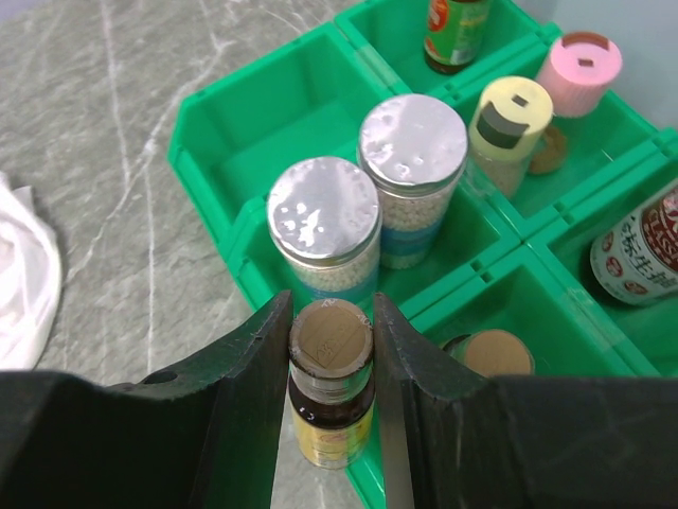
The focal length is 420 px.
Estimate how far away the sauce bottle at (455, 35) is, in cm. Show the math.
True span ≈ 5.0 cm
Edges: (427, 31), (481, 39)
Span in pixels = √((481 - 427)² + (39 - 31)²) = 55 px
Distance from the camera = focal length × true span / span in pixels = 420 × 5.0 / 55 = 38.2 cm
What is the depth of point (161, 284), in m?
0.36
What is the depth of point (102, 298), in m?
0.36
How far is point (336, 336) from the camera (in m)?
0.14
